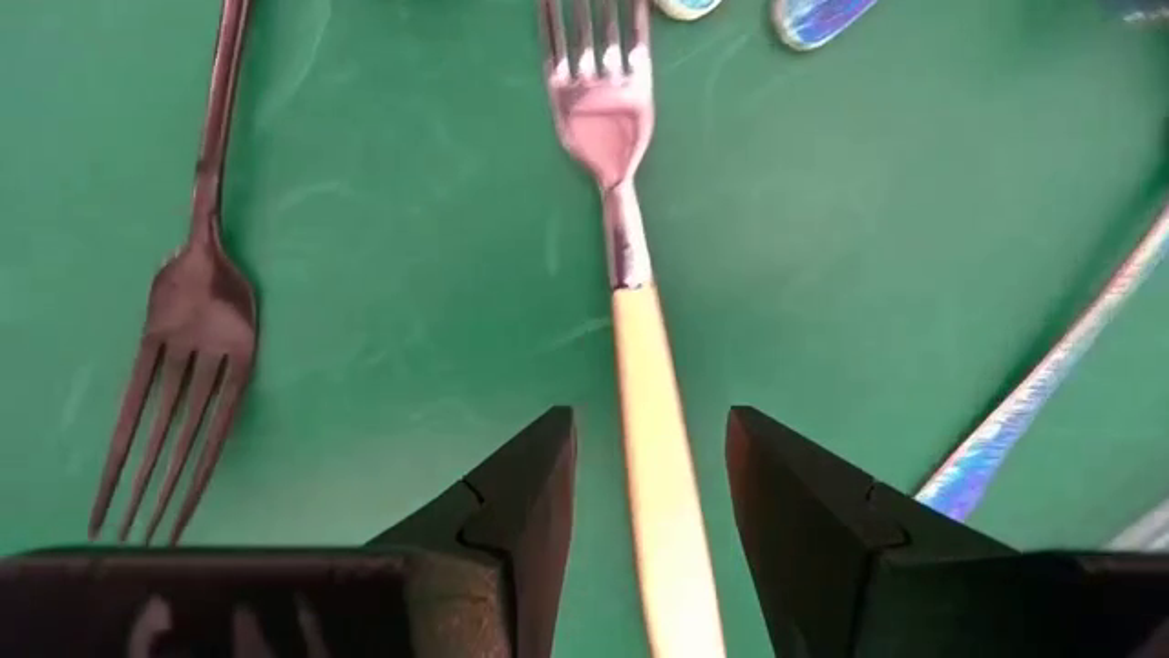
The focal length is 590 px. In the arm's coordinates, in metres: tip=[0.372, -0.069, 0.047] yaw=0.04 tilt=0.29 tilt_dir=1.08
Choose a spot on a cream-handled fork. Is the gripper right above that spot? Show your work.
Cream-handled fork: at (629, 313)
Going straight down, the gripper lands at: (596, 380)
Error right in the picture ≈ 0.007 m
Error up in the picture ≈ 0.018 m
Picture right, in the arm's axes = (cos(yaw), sin(yaw)) = (cos(0.04), sin(0.04)) = (0.999, 0.040)
Picture up, in the arm's axes = (-sin(yaw), cos(yaw)) = (-0.040, 0.999)
Move = error right × picture right + error up × picture up = 0.007 × (0.999, 0.040) + 0.018 × (-0.040, 0.999) = (0.006, 0.018) m
Target = tip + move = (0.372, -0.069) + (0.006, 0.018) = (0.378, -0.051) m
Length of the move = √(0.006² + 0.018²) = 0.019 m
Lined up (within 0.02 m)? 0.019 < 0.02, so yes
